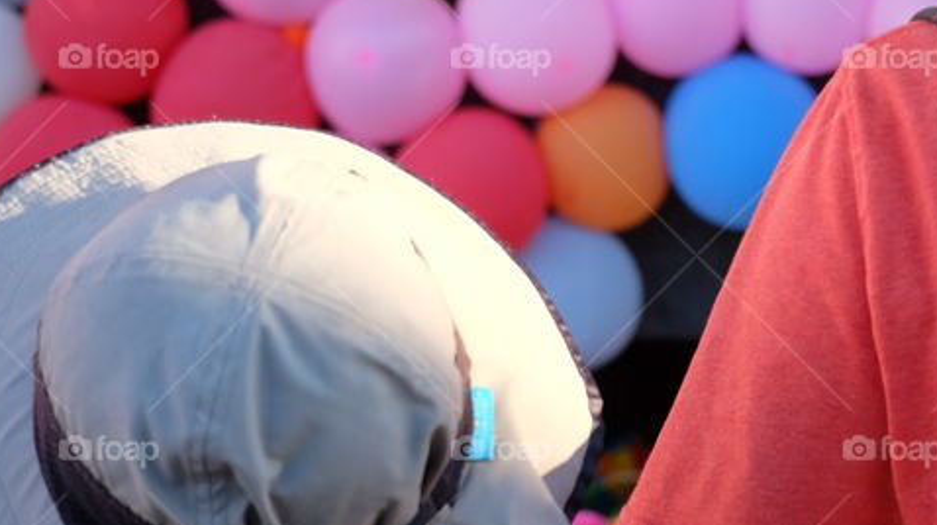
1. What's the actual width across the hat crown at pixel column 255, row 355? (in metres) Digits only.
0.177
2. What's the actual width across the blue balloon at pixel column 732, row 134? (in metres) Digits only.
0.117
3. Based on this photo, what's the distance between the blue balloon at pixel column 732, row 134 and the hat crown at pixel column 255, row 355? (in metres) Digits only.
0.824
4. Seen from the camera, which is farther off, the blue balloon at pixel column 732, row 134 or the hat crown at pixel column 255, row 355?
blue balloon
